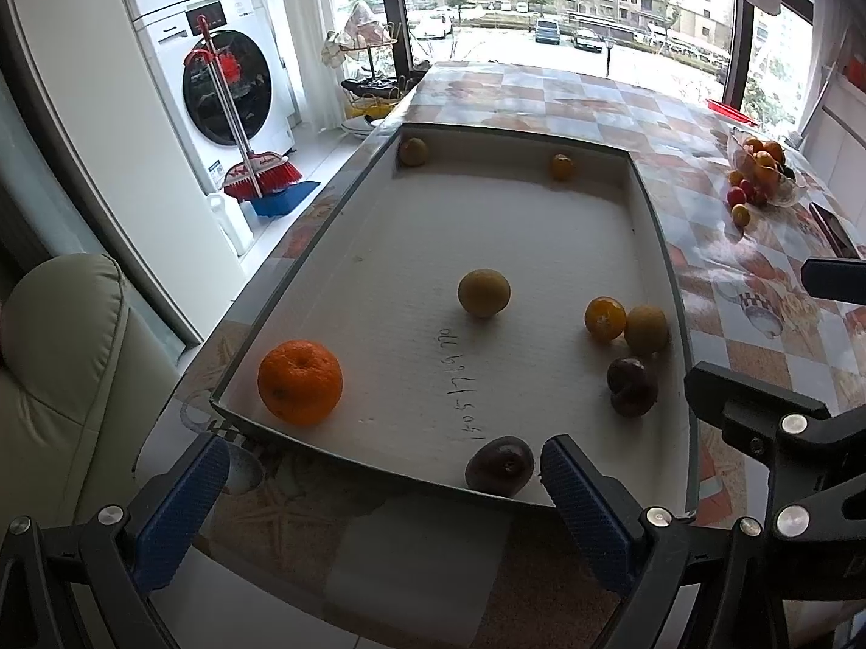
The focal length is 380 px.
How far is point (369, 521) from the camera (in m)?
0.14
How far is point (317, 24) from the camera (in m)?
1.27
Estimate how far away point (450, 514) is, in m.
0.14
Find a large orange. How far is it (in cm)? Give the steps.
Location: (299, 381)
Edge pixels: (267, 354), (333, 409)
Apparent size = √((333 - 267)² + (409 - 354)²) = 86 px
Physical size ≈ 3.8 cm
Depth = focal length × physical size / apparent size = 380 × 3.8 / 86 = 16.8 cm
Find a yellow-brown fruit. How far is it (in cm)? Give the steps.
Location: (484, 292)
Edge pixels: (457, 294), (510, 294)
Apparent size = 510 - 457 = 53 px
Physical size ≈ 2.8 cm
Depth = focal length × physical size / apparent size = 380 × 2.8 / 53 = 20.1 cm
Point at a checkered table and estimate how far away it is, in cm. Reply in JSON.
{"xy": [574, 95], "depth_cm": 41.8}
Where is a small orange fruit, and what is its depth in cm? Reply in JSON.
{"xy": [605, 318], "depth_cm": 16.6}
